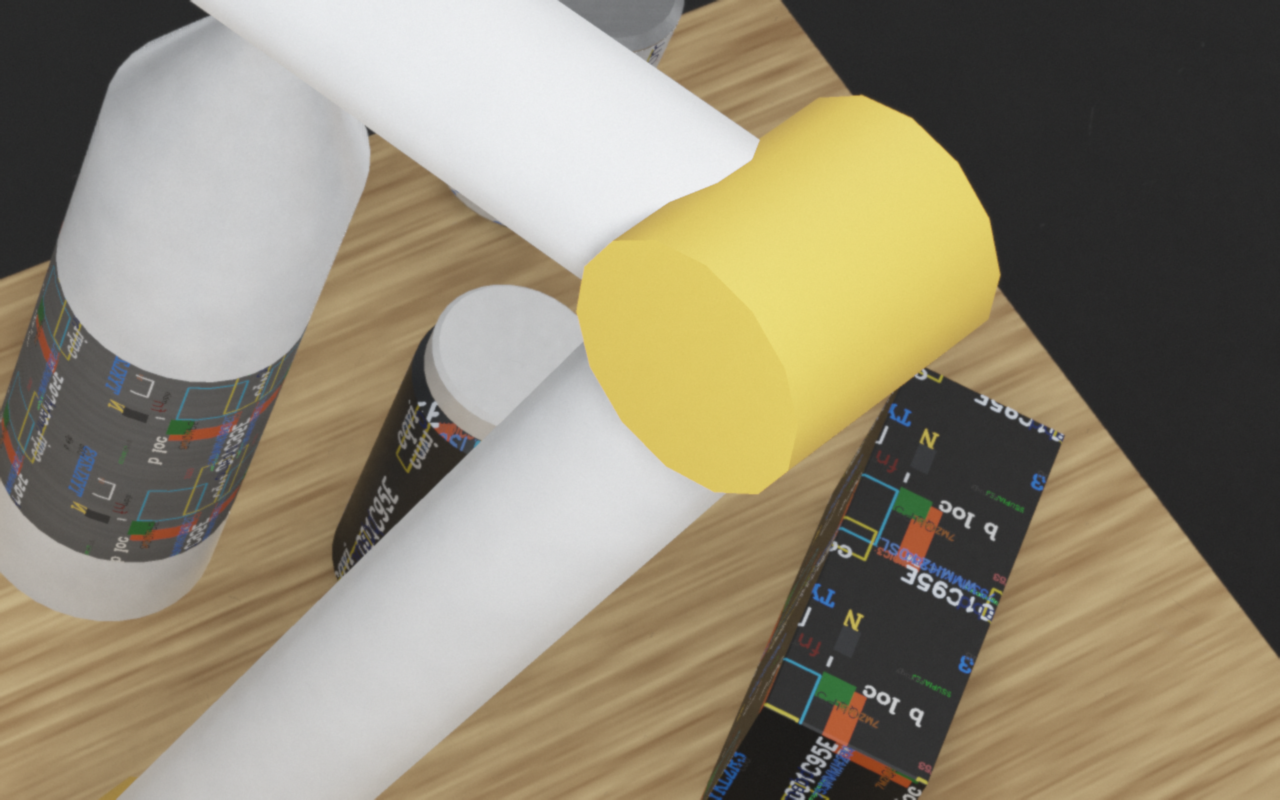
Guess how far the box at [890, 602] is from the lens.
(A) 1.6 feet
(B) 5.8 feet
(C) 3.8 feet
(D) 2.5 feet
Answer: (B) 5.8 feet
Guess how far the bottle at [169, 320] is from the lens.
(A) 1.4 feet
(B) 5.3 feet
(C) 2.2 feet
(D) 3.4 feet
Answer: (B) 5.3 feet
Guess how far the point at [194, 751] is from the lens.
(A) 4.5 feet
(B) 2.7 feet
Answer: (A) 4.5 feet
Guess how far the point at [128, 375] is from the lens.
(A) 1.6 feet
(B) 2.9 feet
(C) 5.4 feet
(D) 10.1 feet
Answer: (C) 5.4 feet
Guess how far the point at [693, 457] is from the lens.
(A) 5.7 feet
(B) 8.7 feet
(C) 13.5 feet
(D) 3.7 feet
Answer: (D) 3.7 feet
